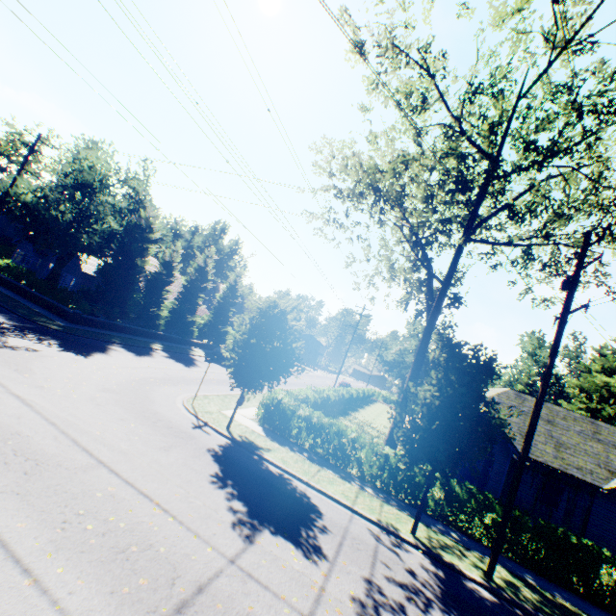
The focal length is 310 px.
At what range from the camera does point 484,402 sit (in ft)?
32.6

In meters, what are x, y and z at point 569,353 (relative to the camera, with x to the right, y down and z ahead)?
(54.78, 9.58, 64.56)

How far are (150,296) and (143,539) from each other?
2564 cm

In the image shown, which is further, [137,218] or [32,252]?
[32,252]

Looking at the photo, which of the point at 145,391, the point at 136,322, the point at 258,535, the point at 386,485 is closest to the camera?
the point at 258,535

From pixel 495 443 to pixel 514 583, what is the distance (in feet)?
14.2

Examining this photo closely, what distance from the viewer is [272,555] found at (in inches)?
273

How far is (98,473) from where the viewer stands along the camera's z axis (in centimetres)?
736

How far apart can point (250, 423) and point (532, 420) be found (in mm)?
11686

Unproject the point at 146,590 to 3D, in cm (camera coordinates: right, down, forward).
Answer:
(-261, 458, 499)

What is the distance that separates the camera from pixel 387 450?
13875mm

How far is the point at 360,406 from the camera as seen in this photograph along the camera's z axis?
42.1m

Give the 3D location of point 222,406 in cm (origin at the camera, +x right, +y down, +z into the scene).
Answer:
(-452, 523, 1633)

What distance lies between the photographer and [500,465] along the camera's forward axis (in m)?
19.8

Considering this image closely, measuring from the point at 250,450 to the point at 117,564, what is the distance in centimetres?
716

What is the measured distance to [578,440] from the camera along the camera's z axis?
71.5 feet

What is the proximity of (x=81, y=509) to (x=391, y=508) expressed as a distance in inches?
408

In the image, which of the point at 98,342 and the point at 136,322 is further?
the point at 136,322

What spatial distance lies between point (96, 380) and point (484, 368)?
15221mm

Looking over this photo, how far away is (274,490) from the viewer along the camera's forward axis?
993 cm

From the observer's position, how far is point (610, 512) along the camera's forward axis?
61.0ft

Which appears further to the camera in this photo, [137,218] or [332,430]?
[137,218]

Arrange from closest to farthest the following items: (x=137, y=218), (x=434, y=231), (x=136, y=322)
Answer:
(x=434, y=231), (x=137, y=218), (x=136, y=322)
